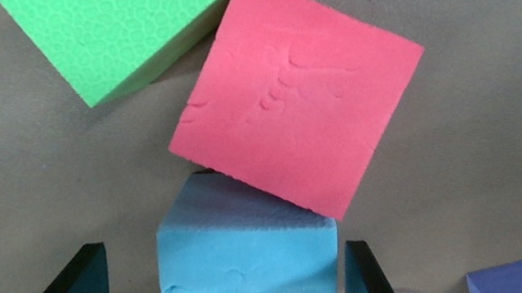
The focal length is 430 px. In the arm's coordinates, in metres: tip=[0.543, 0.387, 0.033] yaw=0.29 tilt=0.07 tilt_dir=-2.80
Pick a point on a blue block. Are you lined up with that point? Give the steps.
Blue block: at (247, 260)
Where the gripper would land: (225, 251)
Error right in the picture ≈ 0.011 m
Error up in the picture ≈ 0.007 m, after correcting for the viewing angle (in raw pixels, the point is below the landing spot)
Picture right, in the arm's axes = (cos(yaw), sin(yaw)) = (cos(0.29), sin(0.29)) = (0.958, 0.286)
Picture up, in the arm's axes = (-sin(yaw), cos(yaw)) = (-0.286, 0.958)
Move = error right × picture right + error up × picture up = 0.011 × (0.958, 0.286) + 0.007 × (-0.286, 0.958) = (0.009, 0.010) m
Goal = tip + move = (0.543, 0.387) + (0.009, 0.010) = (0.552, 0.397) m
Length of the move = √(0.009² + 0.010²) = 0.013 m
Lined up (within 0.02 m)? 0.013 < 0.02, so yes
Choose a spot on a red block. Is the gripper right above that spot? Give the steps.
Red block: at (294, 98)
Where the gripper would land: (225, 251)
Error right in the picture ≈ 0.026 m
Error up in the picture ≈ 0.061 m
Picture right, in the arm's axes = (cos(yaw), sin(yaw)) = (cos(0.29), sin(0.29)) = (0.958, 0.286)
Picture up, in the arm's axes = (-sin(yaw), cos(yaw)) = (-0.286, 0.958)
Move = error right × picture right + error up × picture up = 0.026 × (0.958, 0.286) + 0.061 × (-0.286, 0.958) = (0.007, 0.066) m
Goal = tip + move = (0.543, 0.387) + (0.007, 0.066) = (0.550, 0.453) m
Length of the move = √(0.007² + 0.066²) = 0.066 m
Lined up (within 0.02 m)? 0.066 ≥ 0.02, so no
